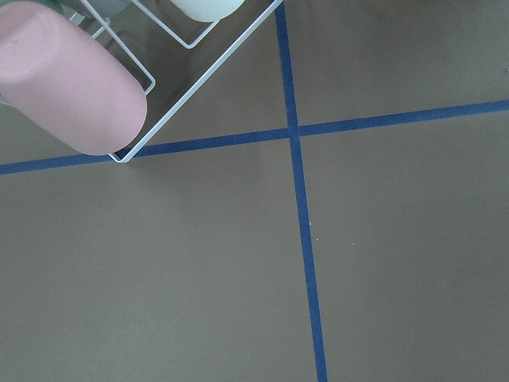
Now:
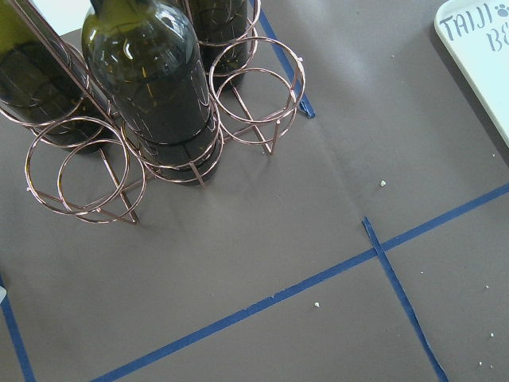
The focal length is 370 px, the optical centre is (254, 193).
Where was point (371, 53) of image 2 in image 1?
out of view
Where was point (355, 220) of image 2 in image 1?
out of view
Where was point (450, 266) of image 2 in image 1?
out of view
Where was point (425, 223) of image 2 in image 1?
out of view
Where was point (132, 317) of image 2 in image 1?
[413, 67]
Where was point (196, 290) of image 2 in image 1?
[491, 59]
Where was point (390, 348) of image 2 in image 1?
out of view
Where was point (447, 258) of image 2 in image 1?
out of view
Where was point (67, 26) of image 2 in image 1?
out of view
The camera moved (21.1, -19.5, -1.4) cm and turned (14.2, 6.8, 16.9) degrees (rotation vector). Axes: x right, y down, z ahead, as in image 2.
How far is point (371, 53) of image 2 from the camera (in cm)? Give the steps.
In image 1: out of view, so can't triangulate
Estimated depth ≈ 47.6 cm
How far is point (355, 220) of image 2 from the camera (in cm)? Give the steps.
In image 1: out of view, so can't triangulate
Estimated depth ≈ 43.3 cm
